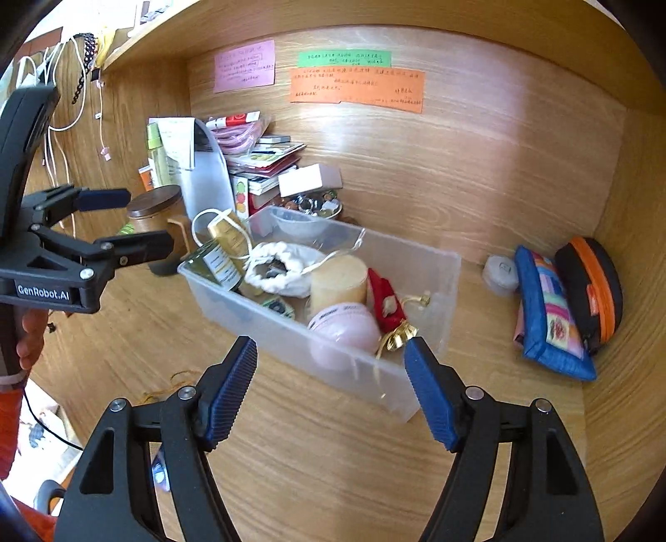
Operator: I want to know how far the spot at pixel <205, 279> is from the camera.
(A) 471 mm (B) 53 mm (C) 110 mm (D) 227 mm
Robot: (D) 227 mm
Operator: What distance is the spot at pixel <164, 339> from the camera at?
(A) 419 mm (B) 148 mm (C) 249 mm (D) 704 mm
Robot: (C) 249 mm
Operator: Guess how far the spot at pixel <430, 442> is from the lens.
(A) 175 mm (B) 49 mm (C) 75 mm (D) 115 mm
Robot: (A) 175 mm
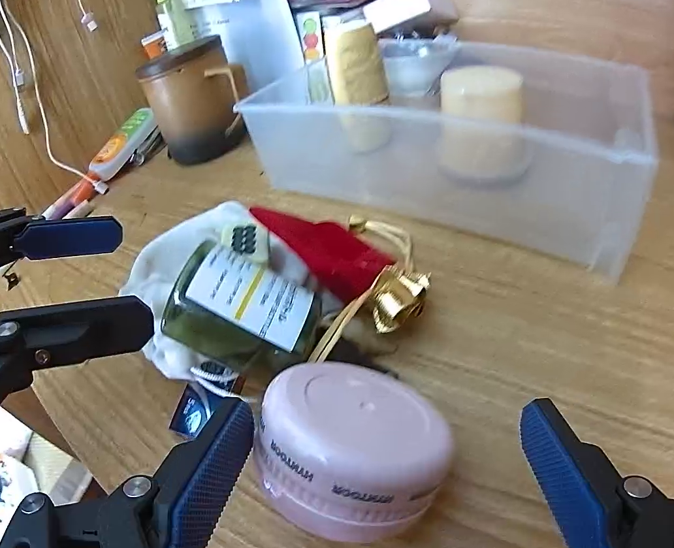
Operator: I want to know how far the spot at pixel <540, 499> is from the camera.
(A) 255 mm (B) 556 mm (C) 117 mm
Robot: (C) 117 mm
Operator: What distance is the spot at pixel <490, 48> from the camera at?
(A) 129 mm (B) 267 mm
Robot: (B) 267 mm
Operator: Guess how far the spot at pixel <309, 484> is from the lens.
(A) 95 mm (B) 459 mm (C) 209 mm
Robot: (A) 95 mm
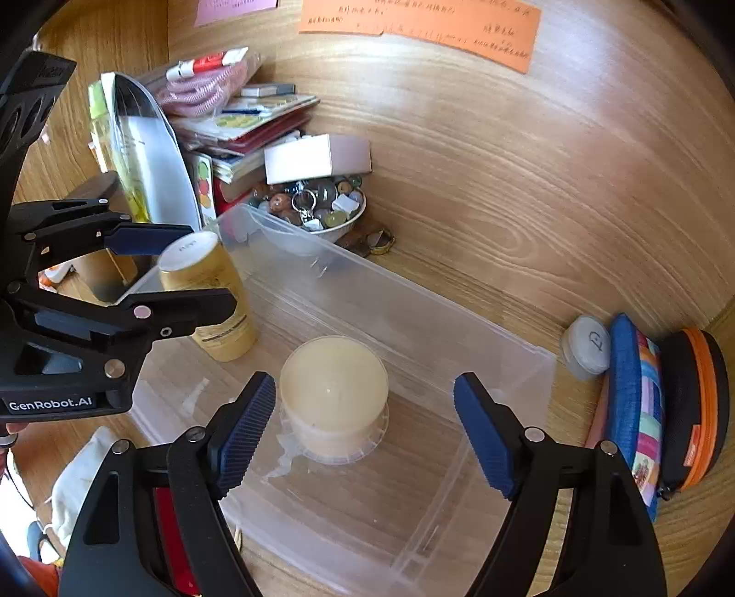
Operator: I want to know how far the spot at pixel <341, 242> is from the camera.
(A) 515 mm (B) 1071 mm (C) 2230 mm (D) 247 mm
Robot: (D) 247 mm
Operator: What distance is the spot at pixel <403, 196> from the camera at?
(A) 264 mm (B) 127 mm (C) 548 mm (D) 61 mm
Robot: (A) 264 mm
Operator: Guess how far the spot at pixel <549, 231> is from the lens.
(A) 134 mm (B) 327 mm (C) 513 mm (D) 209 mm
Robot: (D) 209 mm
